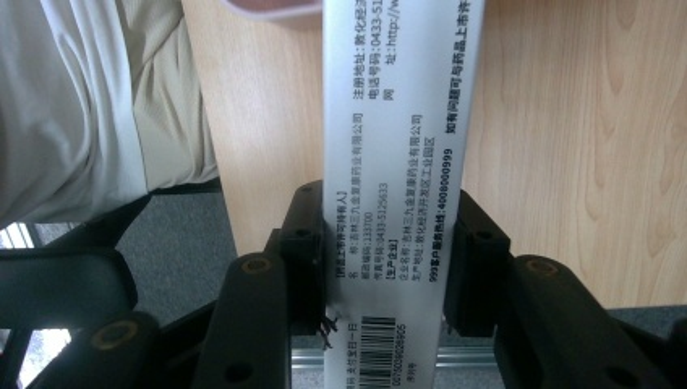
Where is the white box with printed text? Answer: It is between the black gripper's jaws.
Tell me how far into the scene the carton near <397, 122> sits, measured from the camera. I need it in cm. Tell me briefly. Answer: It's about 7.1 cm away.
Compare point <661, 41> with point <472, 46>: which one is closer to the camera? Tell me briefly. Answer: Closer: point <472, 46>
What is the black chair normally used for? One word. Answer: Sitting
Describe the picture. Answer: A black gripper holds a white medicine box with Chinese text and a barcode in front of a light wooden table, with a person and a black chair at the left.
